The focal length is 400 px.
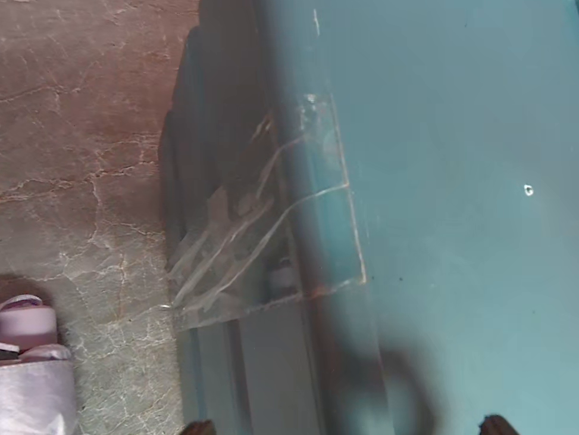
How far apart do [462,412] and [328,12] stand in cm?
11.2

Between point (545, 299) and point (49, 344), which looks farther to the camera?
point (49, 344)

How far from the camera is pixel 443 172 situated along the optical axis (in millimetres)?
122

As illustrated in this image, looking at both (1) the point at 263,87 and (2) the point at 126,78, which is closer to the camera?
(1) the point at 263,87

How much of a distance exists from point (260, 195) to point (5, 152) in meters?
0.240

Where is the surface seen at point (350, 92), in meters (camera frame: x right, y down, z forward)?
(0.018, -0.034, 0.114)

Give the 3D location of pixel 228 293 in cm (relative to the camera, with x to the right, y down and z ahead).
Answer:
(-2.1, 2.6, 15.5)

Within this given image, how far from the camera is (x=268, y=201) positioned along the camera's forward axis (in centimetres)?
11.2

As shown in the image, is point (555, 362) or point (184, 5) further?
point (184, 5)

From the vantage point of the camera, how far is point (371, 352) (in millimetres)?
92

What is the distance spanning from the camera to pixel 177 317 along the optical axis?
26.7 centimetres

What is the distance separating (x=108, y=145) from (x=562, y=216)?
0.288 meters

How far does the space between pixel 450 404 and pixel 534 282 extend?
55mm

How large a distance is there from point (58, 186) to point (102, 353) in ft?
0.348

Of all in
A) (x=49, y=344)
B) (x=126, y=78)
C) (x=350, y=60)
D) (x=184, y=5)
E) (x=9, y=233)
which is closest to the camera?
(x=350, y=60)

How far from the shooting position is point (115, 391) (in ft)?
0.896

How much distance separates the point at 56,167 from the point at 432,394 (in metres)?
0.279

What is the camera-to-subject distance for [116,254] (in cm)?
29.2

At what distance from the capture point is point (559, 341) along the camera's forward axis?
0.127 meters

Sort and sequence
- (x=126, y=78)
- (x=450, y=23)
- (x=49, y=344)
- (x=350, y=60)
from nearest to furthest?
(x=350, y=60)
(x=450, y=23)
(x=49, y=344)
(x=126, y=78)

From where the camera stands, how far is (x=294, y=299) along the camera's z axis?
100mm

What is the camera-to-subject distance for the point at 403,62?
125mm

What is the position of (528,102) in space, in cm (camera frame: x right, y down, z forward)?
(9.7, -4.4, 15.0)
